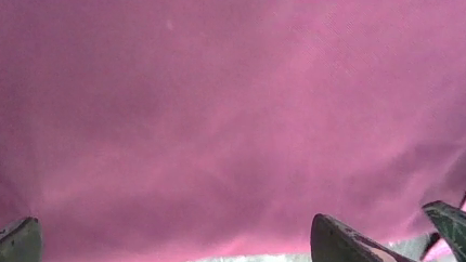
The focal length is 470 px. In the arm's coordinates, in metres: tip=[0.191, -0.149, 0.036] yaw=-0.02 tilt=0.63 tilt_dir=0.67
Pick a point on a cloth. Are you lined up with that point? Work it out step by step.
Cloth: at (170, 78)
Going straight down, the gripper lands at: (137, 189)
Gap right in the image: about 0.014 m
Gap up in the image: about 0.039 m
Image right, in the arm's axes = (cos(yaw), sin(yaw)) = (cos(-0.02), sin(-0.02)) = (1.000, -0.020)
Image up, in the arm's axes = (-sin(yaw), cos(yaw)) = (0.020, 1.000)
Move = gap right * image right + gap up * image up = 0.014 * (1.000, -0.020) + 0.039 * (0.020, 1.000) = (0.015, 0.039) m
Target = tip + move = (0.191, -0.149) + (0.015, 0.039) = (0.206, -0.110) m
Length of the move = sqrt(0.015^2 + 0.039^2) = 0.042 m
Lined up (within 0.02 m)? 0.042 >= 0.02, so no
